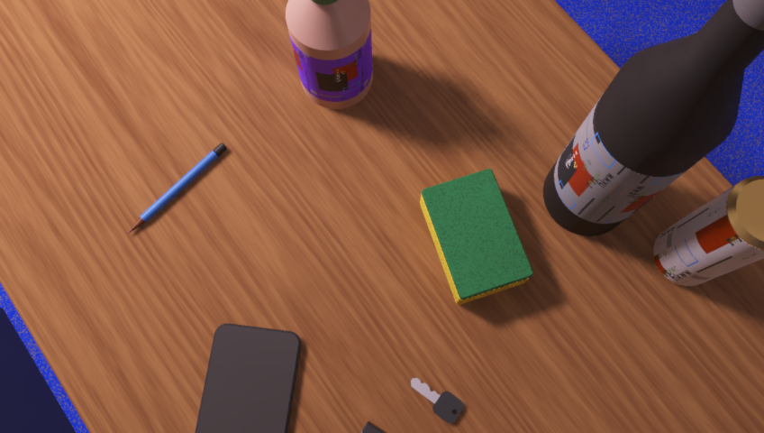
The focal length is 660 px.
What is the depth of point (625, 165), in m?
0.43
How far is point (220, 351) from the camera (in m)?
0.54
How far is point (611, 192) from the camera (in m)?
0.47
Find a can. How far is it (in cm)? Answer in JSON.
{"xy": [714, 236], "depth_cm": 46.2}
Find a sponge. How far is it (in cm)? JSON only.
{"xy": [475, 236], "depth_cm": 53.7}
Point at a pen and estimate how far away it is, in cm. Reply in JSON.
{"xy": [179, 186], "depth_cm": 57.6}
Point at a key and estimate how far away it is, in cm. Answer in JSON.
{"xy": [440, 401], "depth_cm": 52.8}
